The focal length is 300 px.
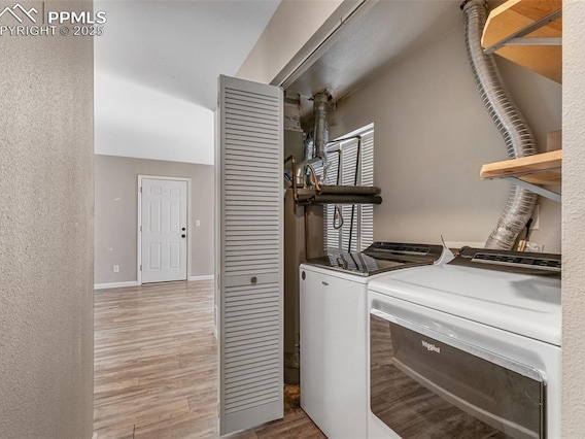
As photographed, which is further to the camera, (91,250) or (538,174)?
(91,250)

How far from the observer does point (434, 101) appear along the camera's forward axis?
6.29 ft

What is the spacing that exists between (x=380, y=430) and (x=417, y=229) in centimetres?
124

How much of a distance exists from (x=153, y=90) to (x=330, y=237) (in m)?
2.15

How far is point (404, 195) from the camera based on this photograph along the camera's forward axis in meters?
2.14

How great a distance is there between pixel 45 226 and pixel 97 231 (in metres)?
5.13

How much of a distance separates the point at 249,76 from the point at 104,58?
41.9 inches

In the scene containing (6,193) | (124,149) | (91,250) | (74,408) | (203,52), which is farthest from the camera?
(124,149)

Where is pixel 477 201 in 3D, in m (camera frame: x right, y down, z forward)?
(1.05, -0.10, 1.65)

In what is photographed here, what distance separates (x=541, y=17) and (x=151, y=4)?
1.87 m

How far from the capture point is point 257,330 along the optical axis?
176 cm

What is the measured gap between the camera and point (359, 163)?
8.77ft

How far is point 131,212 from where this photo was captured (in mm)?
5617

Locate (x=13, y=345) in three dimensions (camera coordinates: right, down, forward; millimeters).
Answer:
(-691, 314, 787)

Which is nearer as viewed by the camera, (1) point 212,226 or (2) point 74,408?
(2) point 74,408

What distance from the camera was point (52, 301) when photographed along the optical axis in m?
1.03

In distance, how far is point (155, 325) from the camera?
3.51m

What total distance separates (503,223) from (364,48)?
140cm

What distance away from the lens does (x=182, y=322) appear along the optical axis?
361 centimetres

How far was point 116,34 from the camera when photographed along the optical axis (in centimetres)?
200

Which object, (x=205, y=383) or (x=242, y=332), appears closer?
(x=242, y=332)

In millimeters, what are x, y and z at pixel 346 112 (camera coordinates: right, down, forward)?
(514, -1002, 2811)

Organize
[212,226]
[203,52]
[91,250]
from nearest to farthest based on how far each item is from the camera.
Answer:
[91,250] → [203,52] → [212,226]
